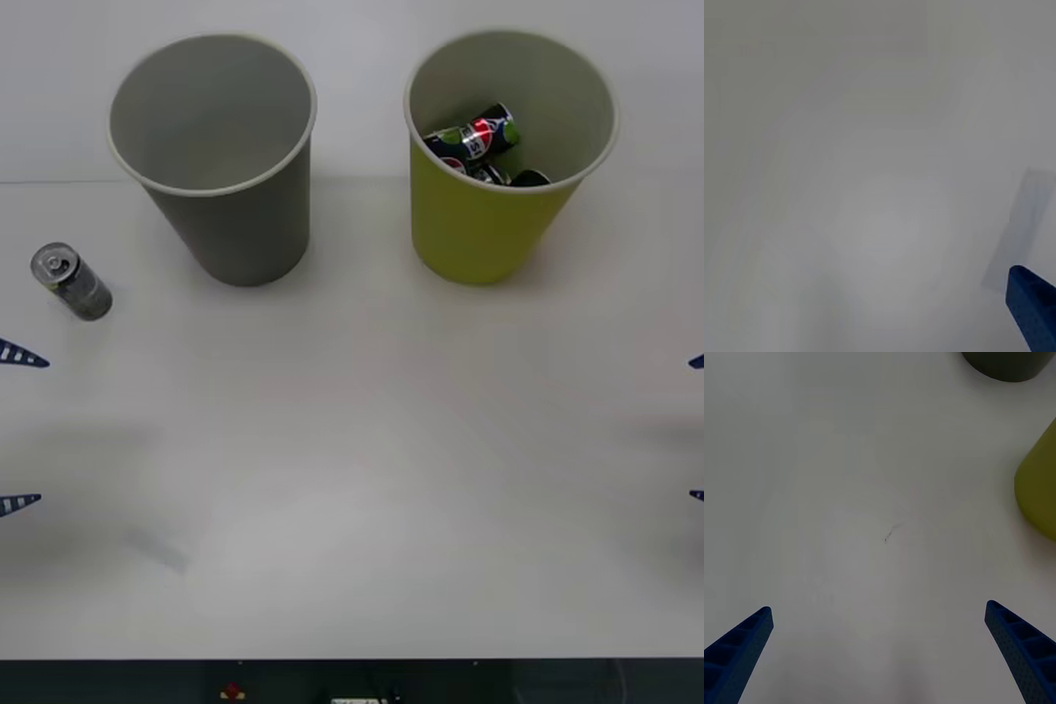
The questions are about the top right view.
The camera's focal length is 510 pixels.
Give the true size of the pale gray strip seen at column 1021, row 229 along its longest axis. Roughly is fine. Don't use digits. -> eighty-three millimetres
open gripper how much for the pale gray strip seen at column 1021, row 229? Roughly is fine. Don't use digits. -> eighteen millimetres
